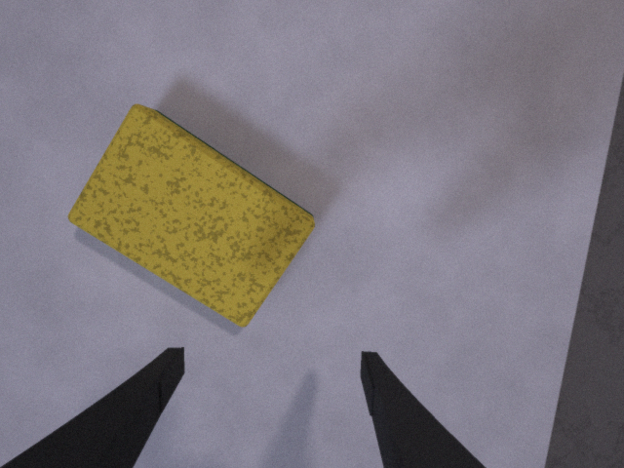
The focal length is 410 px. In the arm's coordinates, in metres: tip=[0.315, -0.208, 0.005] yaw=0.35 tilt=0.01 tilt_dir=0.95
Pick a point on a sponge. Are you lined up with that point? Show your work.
Sponge: pixel (191, 215)
Spot straight below the gripper: (281, 301)
Offset right in the image ≈ -0.039 m
Offset up in the image ≈ 0.046 m
Image right, in the arm's axes = (cos(yaw), sin(yaw)) = (cos(0.35), sin(0.35)) = (0.939, 0.343)
Image up, in the arm's axes = (-sin(yaw), cos(yaw)) = (-0.343, 0.939)
Move = offset right × image right + offset up × image up = -0.039 × (0.939, 0.343) + 0.046 × (-0.343, 0.939) = (-0.052, 0.030) m
New position = tip + move = (0.315, -0.208) + (-0.052, 0.030) = (0.263, -0.178) m
Distance to move = √((-0.052)² + 0.030²) = 0.060 m
Lined up (within 0.02 m)? 0.060 ≥ 0.02, so no
